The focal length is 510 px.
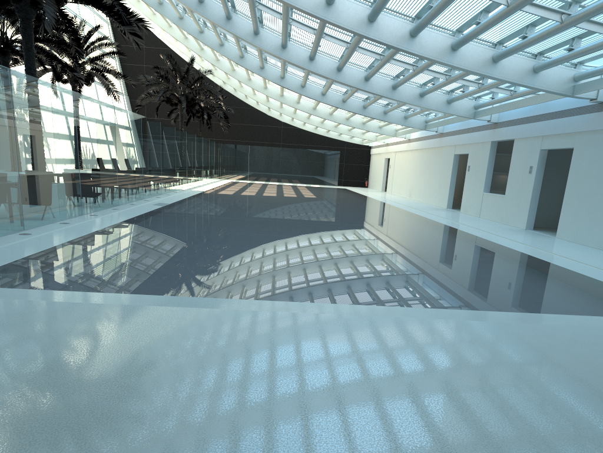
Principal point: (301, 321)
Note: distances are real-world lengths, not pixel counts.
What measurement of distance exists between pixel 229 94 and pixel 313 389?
40.8 meters

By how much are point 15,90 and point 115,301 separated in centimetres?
580

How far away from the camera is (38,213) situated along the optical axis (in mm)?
9696

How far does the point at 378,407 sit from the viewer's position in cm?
321

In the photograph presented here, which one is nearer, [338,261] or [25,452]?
[25,452]

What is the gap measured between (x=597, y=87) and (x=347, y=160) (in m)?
31.9

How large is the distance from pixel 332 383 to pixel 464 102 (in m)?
16.6

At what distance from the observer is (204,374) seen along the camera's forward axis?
3.54 metres

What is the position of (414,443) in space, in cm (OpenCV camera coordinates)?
(62, 66, 280)

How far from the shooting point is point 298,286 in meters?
6.48

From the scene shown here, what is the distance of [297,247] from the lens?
9.55m

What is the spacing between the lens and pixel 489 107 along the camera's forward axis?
17.3m

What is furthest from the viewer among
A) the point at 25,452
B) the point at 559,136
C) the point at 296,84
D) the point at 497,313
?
the point at 296,84

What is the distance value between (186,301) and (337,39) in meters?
11.4

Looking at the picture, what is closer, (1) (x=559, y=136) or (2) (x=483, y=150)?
(1) (x=559, y=136)

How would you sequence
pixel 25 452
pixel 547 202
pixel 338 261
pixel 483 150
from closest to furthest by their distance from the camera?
pixel 25 452 < pixel 338 261 < pixel 547 202 < pixel 483 150

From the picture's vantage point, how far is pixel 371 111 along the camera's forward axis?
22848 mm

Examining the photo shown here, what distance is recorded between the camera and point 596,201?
11872 mm

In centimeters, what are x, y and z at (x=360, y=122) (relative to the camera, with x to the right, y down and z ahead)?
(327, -1111, 2869)

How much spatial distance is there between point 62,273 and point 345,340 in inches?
156

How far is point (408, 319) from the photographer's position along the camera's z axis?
515 cm

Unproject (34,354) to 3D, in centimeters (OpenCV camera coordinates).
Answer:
(-192, 23, 370)

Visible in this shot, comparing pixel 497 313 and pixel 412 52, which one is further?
pixel 412 52
